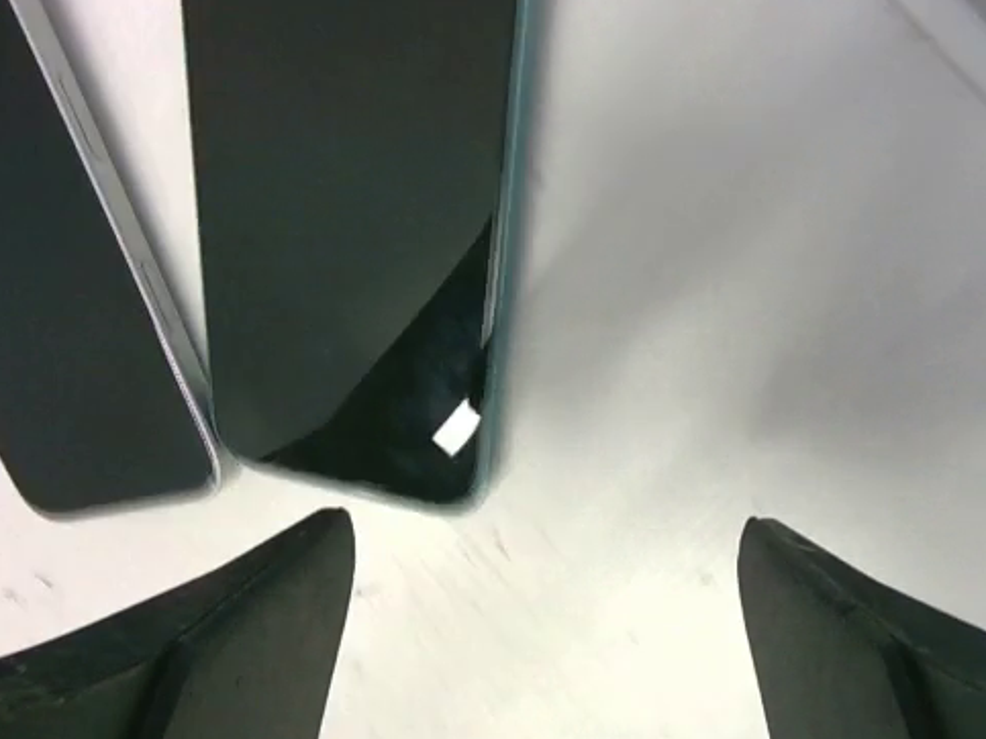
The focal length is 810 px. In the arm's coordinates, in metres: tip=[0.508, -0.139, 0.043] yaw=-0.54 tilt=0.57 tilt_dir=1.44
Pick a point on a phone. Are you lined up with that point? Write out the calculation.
Phone: at (354, 68)
Where the gripper would land: (588, 455)
Gap right in the image: about -0.047 m
Gap up in the image: about 0.081 m
Image right, in the arm's axes = (cos(yaw), sin(yaw)) = (cos(-0.54), sin(-0.54)) = (0.858, -0.514)
Image up, in the arm's axes = (-sin(yaw), cos(yaw)) = (0.514, 0.858)
Move = gap right * image right + gap up * image up = -0.047 * (0.858, -0.514) + 0.081 * (0.514, 0.858) = (0.001, 0.094) m
New position = tip + move = (0.508, -0.139) + (0.001, 0.094) = (0.509, -0.045) m
Length of the move = sqrt(0.001^2 + 0.094^2) = 0.094 m
Lined up (within 0.02 m)? 0.094 >= 0.02, so no
